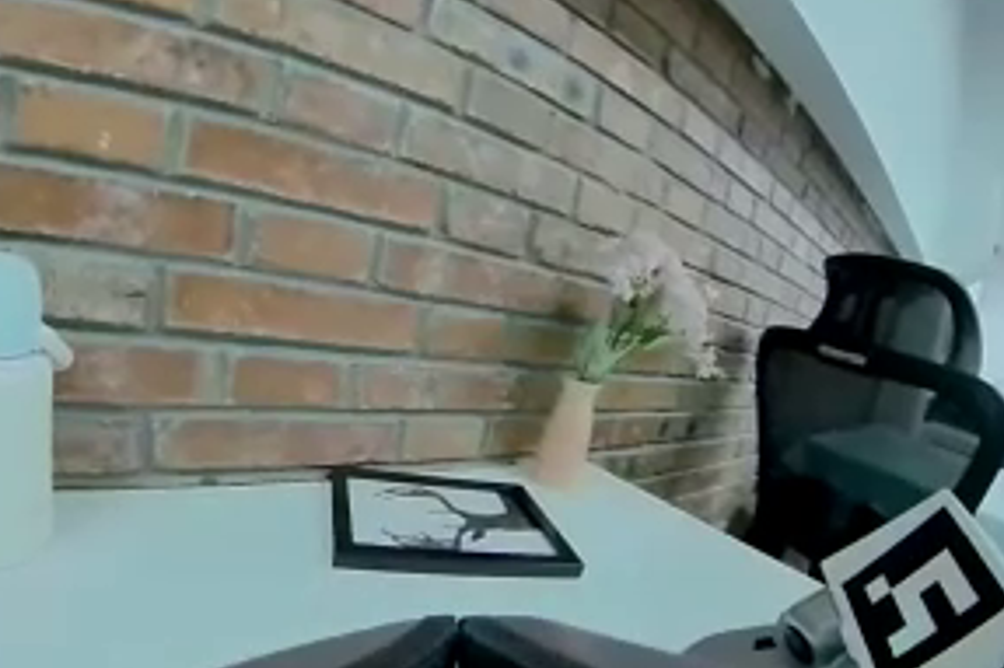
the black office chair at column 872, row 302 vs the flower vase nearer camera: the flower vase
